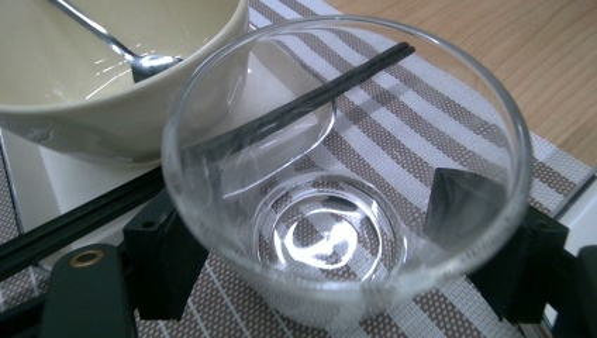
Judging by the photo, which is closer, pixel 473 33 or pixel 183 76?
pixel 183 76

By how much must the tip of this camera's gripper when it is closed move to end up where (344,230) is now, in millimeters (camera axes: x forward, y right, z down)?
(24, 11, 20)

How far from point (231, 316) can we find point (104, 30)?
164mm

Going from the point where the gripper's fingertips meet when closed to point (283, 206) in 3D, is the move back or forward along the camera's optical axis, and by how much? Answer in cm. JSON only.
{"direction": "forward", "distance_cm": 2.8}

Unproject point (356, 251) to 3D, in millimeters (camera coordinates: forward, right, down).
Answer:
(132, 25, 36)

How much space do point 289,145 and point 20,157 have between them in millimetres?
151

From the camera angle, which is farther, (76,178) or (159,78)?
(76,178)

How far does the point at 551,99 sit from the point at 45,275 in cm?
27.6

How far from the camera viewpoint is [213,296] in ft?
0.408

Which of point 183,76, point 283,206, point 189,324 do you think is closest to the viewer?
point 183,76

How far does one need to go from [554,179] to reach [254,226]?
146 mm

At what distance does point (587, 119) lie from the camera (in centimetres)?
16.8

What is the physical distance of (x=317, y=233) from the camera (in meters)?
0.138

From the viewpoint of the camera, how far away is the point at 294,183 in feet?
0.498

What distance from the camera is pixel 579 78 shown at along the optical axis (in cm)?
18.7

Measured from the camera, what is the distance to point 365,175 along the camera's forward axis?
0.503 ft

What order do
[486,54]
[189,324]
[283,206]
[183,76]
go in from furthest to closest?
[486,54], [283,206], [189,324], [183,76]

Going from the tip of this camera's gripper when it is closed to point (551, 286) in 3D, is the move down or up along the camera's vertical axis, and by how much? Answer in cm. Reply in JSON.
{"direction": "down", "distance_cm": 1.8}

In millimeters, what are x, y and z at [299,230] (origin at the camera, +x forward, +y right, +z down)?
(139, 1, 28)

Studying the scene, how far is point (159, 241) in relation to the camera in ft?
0.219

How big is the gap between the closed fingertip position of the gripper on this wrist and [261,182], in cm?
3.8

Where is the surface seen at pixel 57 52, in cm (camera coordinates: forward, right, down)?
(15.6, -12.4, -6.0)

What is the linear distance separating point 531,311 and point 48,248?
0.503 feet

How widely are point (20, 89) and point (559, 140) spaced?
0.265 m

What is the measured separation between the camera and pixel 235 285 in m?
0.127

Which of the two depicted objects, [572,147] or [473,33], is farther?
[473,33]

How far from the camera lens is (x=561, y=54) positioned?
7.84 inches
